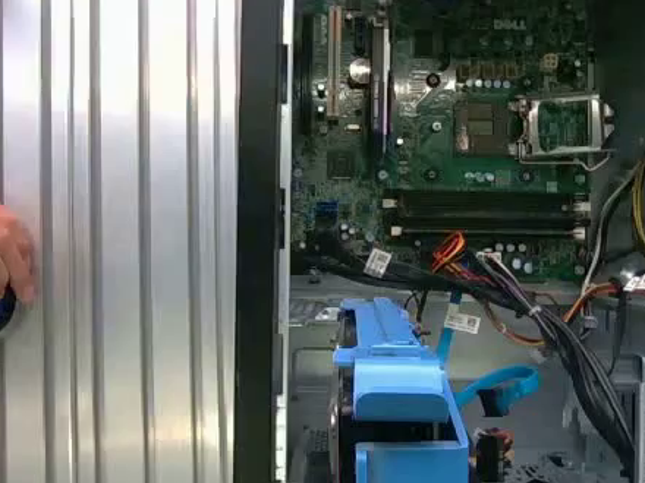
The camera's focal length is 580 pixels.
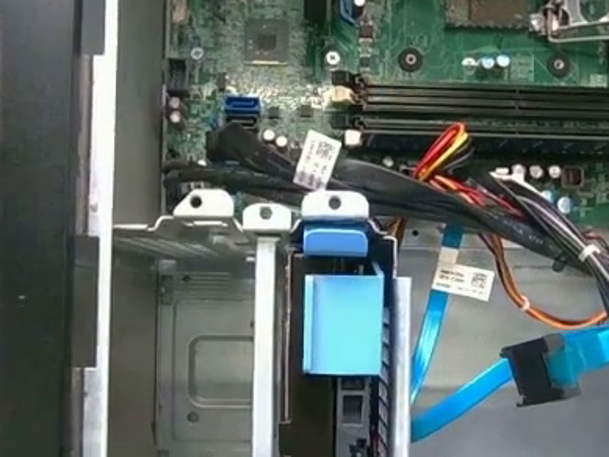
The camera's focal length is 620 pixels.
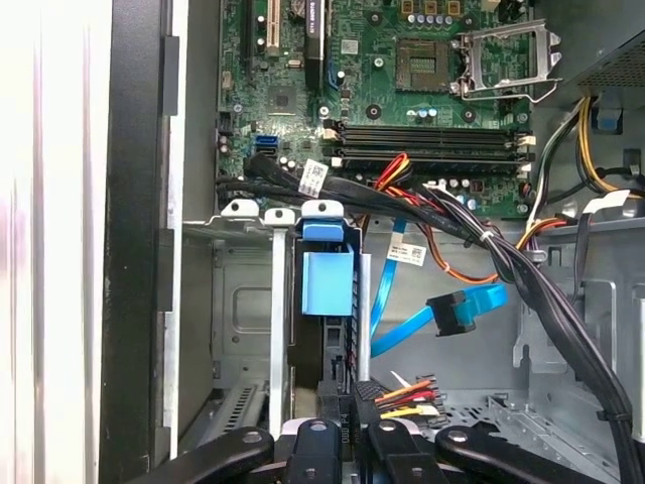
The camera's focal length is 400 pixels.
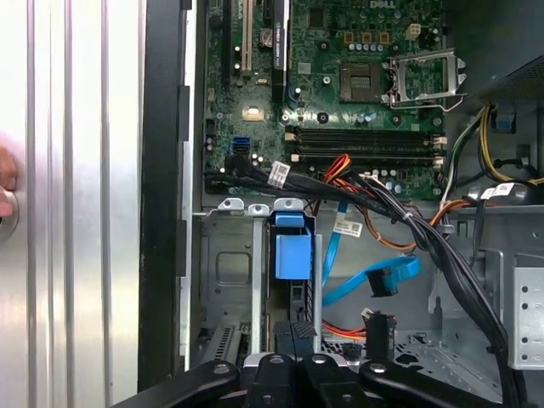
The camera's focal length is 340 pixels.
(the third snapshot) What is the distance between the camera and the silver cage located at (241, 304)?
Around 12.4 inches.
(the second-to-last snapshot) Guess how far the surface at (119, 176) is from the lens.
Around 5.8 inches.
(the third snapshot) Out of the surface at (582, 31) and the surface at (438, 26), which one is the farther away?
The surface at (438, 26).
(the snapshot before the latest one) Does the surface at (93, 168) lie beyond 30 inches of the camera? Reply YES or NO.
NO.
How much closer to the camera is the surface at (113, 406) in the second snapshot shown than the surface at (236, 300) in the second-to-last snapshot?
3.6 inches.
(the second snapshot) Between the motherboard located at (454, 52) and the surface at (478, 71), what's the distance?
Around 0.6 inches.
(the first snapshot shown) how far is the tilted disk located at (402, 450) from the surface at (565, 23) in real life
Around 17.3 inches.
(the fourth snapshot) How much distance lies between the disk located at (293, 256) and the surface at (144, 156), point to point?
Around 4.0 inches.
